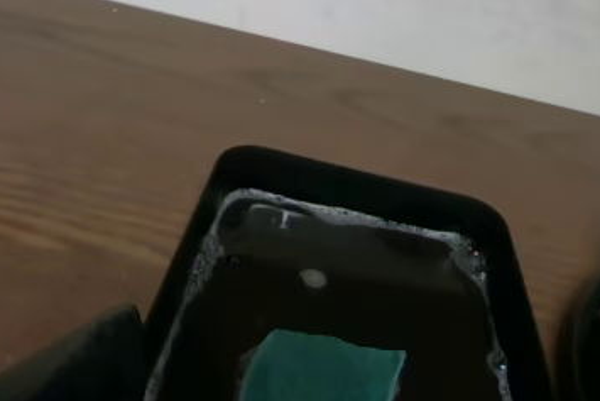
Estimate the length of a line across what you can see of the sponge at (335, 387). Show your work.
Physical size ≈ 7.4 cm
Edges: (242, 387), (396, 387)
Apparent size = 396 - 242 = 154 px
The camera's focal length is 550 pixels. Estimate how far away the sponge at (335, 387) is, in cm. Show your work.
Distance from the camera = focal length × physical size / apparent size = 550 × 7.4 / 154 = 26.4 cm
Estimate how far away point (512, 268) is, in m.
0.33
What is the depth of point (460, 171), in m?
0.47
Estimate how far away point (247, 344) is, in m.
0.26
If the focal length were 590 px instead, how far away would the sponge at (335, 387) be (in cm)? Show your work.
Distance from the camera = focal length × physical size / apparent size = 590 × 7.4 / 154 = 28.4 cm
